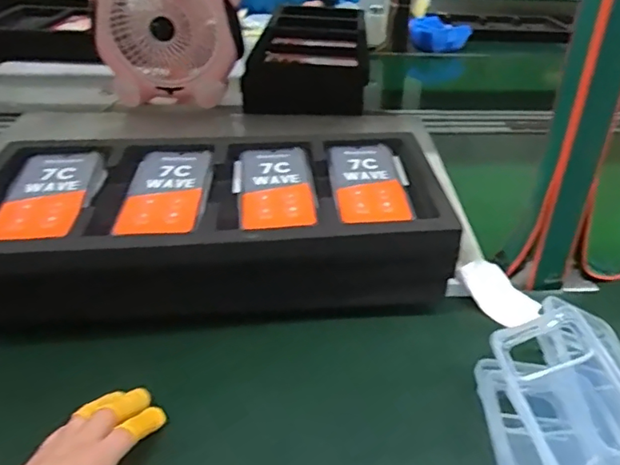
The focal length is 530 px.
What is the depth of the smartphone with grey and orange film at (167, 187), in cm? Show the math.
Edges: (112, 234), (210, 152)
True span ≈ 13.6 cm
Span in pixels = √((210 - 112)² + (234 - 152)²) = 128 px
Depth = focal length · true span / span in pixels = 530 · 13.6 / 128 = 56.3 cm
